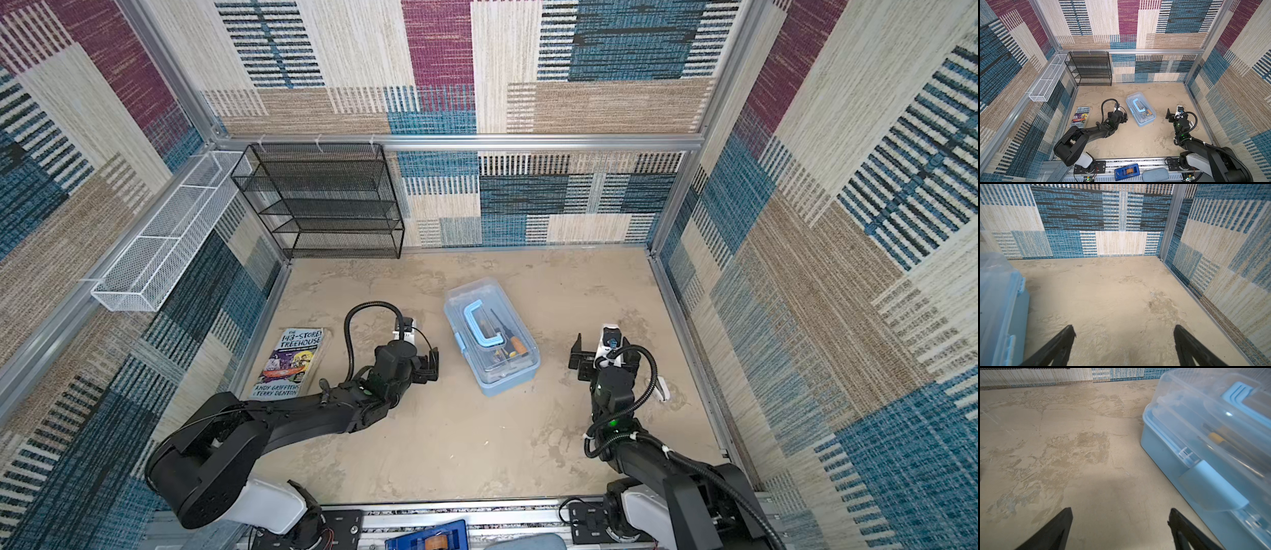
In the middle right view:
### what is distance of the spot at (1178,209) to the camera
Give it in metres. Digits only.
0.444

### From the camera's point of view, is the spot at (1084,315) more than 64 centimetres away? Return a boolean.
False

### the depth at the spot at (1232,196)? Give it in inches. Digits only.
10.2

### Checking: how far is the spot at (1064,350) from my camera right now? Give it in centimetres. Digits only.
8.2

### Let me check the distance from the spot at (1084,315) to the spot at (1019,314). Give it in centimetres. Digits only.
12.3

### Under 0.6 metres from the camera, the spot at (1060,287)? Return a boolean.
True

